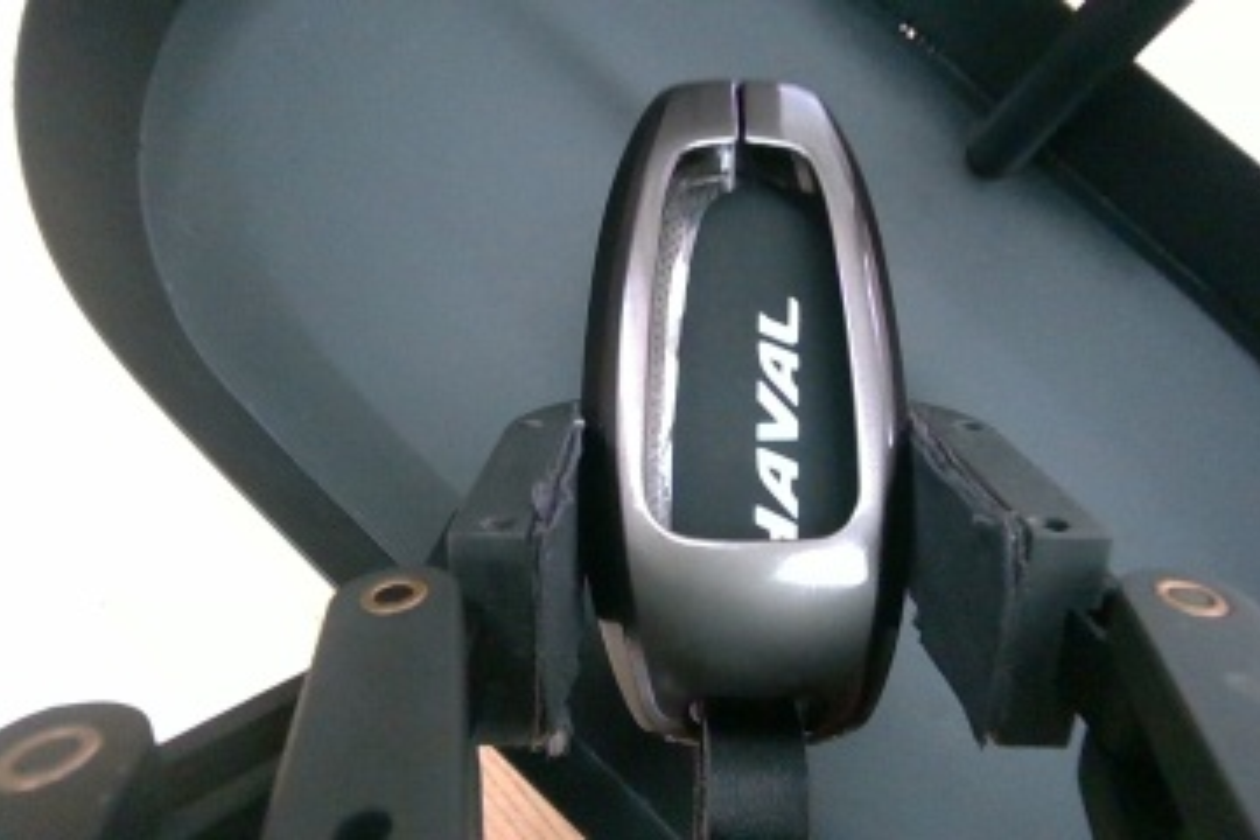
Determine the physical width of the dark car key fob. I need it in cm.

Around 3.8 centimeters, I'd say.

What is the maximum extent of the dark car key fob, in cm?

Probably 7.5 centimeters.

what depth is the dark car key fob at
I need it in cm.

About 8.9 centimeters from the camera.

